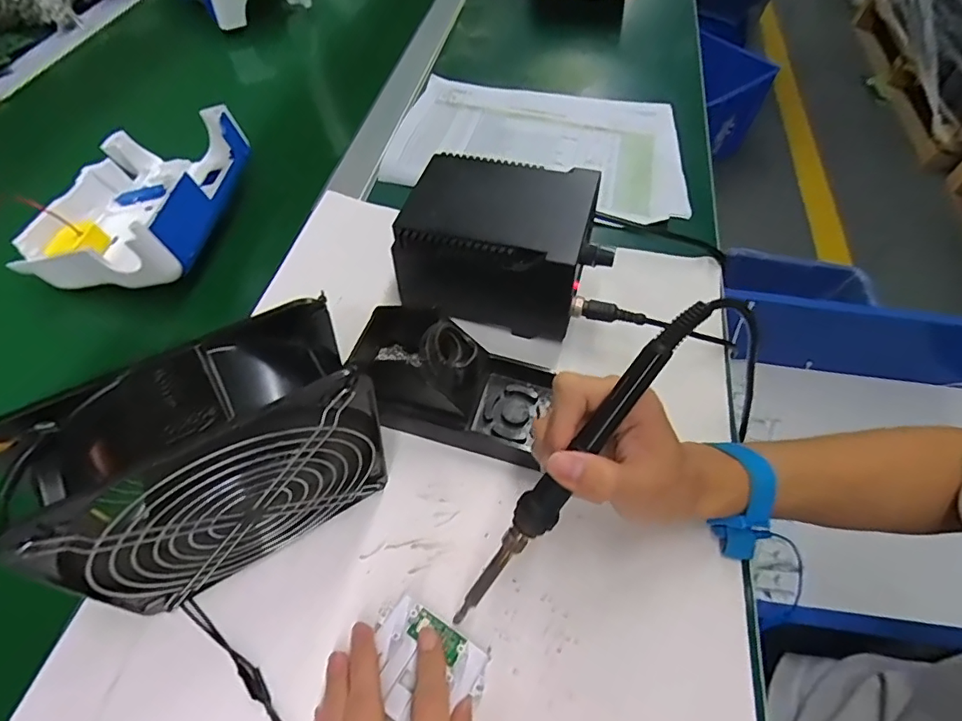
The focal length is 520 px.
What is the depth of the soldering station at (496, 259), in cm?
43.4
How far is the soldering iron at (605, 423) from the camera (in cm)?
27.2
